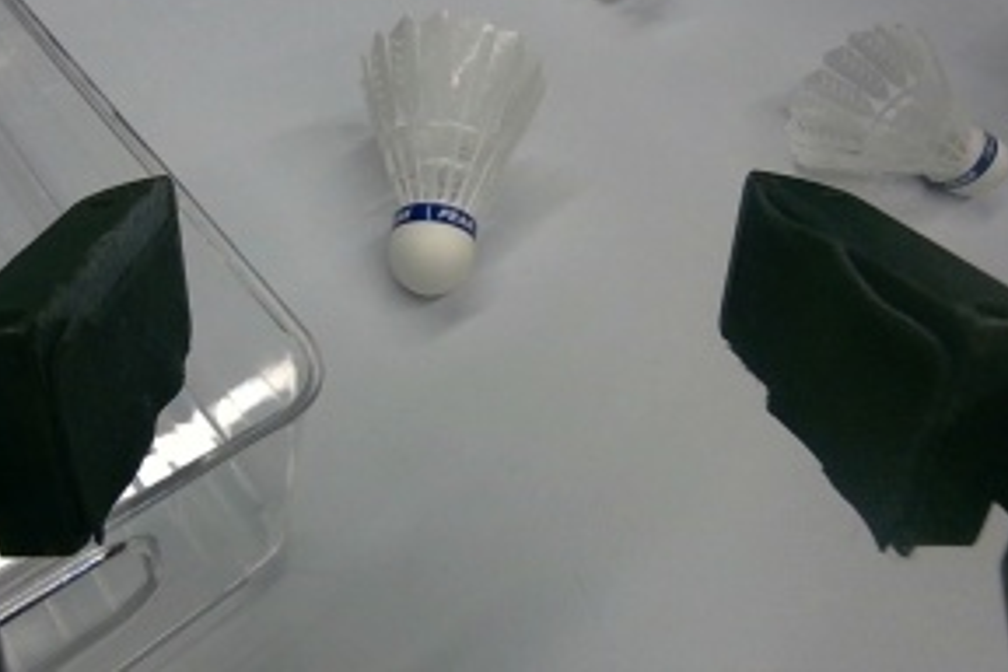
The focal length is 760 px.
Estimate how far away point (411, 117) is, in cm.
23.1
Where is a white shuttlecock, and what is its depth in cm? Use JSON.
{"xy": [876, 120], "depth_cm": 30.8}
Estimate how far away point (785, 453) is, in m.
0.220
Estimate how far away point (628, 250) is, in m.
0.264
